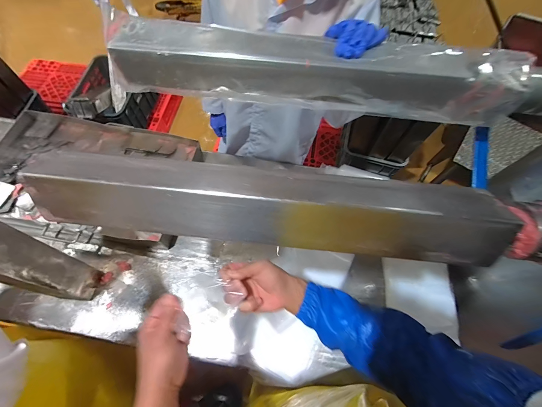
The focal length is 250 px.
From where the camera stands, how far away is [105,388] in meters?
0.653

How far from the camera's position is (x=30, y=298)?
0.745 metres

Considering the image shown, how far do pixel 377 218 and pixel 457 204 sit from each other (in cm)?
10.3

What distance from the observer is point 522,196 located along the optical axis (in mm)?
469

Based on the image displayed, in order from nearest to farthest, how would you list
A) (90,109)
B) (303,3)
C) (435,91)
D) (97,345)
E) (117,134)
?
(435,91), (303,3), (97,345), (117,134), (90,109)

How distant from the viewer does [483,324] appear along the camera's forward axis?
728 millimetres

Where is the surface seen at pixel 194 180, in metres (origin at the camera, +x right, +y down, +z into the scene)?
(-0.103, -0.030, 0.335)

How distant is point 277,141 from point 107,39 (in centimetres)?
58.2

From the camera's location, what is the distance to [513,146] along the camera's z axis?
123.2 centimetres

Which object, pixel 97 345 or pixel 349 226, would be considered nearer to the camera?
pixel 349 226

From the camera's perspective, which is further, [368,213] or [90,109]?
[90,109]

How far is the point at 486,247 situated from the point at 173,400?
46.4 centimetres

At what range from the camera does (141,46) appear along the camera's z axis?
42.3cm

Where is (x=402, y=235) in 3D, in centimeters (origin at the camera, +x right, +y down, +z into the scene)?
(16.0, 3.9, 30.5)

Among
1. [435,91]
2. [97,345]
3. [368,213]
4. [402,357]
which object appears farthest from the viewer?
[97,345]

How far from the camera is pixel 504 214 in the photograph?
0.963 ft

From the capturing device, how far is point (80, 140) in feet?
3.078

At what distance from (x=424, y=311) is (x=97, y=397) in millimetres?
902

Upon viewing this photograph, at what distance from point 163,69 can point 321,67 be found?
28.0cm

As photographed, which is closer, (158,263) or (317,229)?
(317,229)

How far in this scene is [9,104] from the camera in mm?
1281

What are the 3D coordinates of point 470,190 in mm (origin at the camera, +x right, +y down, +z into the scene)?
(262, -17, 329)

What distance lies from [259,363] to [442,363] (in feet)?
1.625
